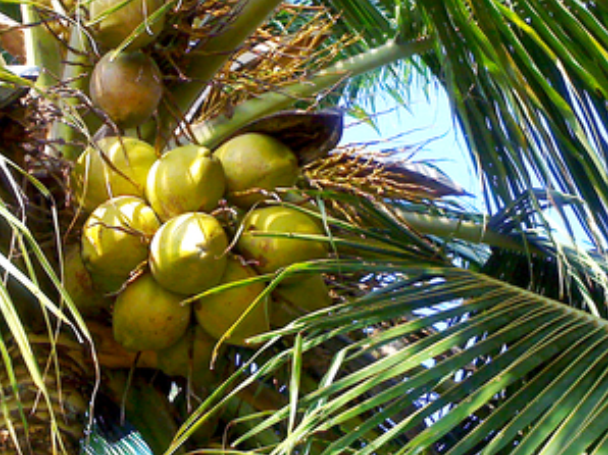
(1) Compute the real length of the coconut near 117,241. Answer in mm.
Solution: 228 mm
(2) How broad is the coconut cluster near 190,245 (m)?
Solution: 0.571 m
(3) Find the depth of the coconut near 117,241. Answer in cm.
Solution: 350.2 cm
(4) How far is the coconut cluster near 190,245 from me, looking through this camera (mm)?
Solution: 3415 mm
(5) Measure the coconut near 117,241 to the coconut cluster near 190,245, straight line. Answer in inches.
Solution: 7.6 in
